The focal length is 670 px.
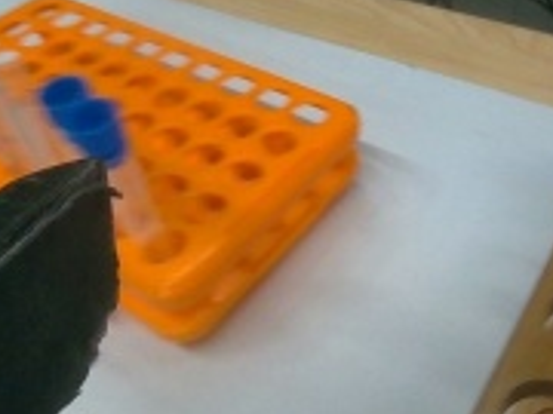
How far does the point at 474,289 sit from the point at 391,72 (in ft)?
0.534

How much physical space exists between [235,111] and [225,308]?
3.56 inches

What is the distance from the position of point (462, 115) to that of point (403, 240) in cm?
9.4

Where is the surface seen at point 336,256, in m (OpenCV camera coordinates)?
(0.028, 0.022, 0.304)

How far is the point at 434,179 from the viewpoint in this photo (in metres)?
0.325

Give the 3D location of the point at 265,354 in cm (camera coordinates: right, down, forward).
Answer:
(-0.3, 5.9, 27.6)

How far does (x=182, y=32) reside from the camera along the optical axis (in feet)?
1.503

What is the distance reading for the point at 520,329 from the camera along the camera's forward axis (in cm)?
16.7

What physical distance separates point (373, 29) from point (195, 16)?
0.412ft

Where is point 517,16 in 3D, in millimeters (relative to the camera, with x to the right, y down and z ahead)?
(578, -456, 1516)

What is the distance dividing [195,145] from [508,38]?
24.9 cm

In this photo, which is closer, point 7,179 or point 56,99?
point 56,99

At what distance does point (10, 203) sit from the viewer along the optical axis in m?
0.078

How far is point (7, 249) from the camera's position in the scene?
70 millimetres

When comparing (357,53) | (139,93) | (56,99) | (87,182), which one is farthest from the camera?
(357,53)

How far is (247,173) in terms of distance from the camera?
288 millimetres

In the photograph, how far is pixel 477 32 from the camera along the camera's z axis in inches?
17.36

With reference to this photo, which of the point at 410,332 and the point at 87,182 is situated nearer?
the point at 87,182

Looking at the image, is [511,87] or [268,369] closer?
[268,369]

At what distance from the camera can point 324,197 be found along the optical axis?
30.4 centimetres

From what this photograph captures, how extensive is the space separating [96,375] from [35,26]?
21.9cm

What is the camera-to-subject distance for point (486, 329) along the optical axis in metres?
0.264

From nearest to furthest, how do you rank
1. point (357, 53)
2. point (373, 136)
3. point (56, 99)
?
1. point (56, 99)
2. point (373, 136)
3. point (357, 53)
